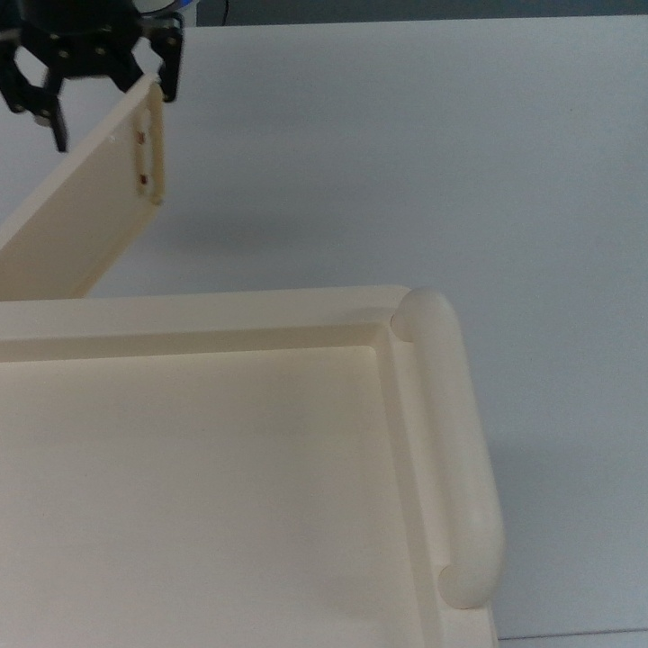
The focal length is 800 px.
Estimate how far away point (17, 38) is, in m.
0.558
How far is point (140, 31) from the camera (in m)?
0.558
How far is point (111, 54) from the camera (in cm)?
55.6
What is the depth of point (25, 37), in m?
0.550
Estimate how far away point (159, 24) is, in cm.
55.7
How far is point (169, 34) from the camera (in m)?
0.552
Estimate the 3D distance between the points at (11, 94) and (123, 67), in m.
0.085
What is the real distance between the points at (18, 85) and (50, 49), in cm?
5.5
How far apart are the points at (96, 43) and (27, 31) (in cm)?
4.8
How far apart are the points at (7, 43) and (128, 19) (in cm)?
8.8
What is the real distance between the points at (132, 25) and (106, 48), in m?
0.023
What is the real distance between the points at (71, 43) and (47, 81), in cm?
3.4
